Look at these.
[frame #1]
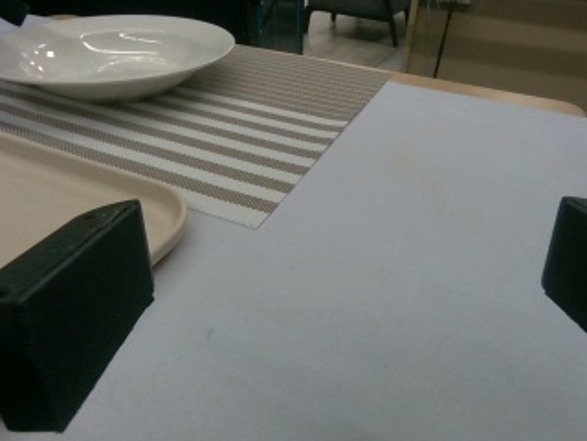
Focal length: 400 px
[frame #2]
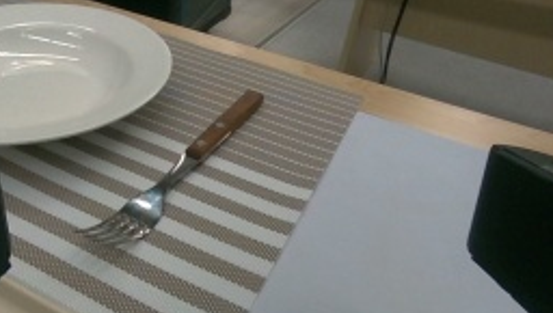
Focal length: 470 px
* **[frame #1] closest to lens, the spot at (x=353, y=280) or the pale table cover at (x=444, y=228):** the spot at (x=353, y=280)
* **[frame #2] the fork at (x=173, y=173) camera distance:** 29.6 cm
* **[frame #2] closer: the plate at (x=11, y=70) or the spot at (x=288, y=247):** the spot at (x=288, y=247)
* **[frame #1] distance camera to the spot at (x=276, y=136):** 30.5 cm
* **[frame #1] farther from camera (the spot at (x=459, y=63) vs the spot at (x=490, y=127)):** the spot at (x=459, y=63)
